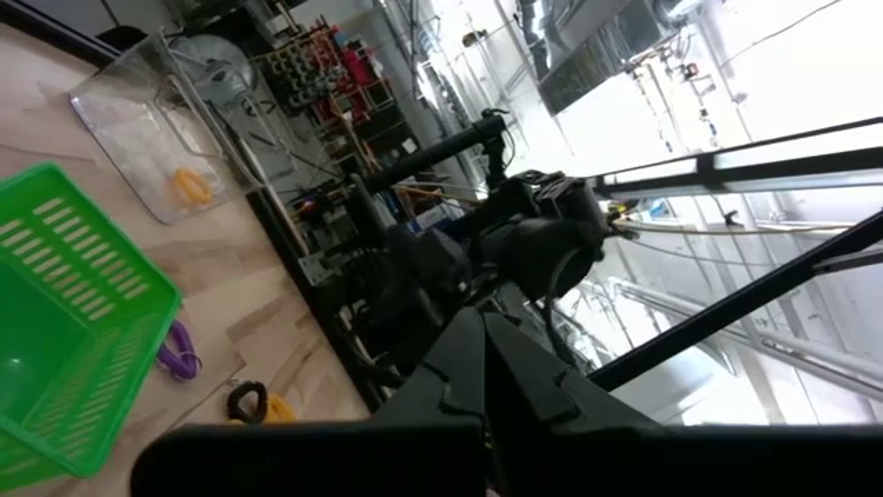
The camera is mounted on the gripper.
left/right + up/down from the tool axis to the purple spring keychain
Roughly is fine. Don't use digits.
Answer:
left by twenty-three centimetres, down by sixteen centimetres
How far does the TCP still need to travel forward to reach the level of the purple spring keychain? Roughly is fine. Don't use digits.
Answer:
twenty-two centimetres
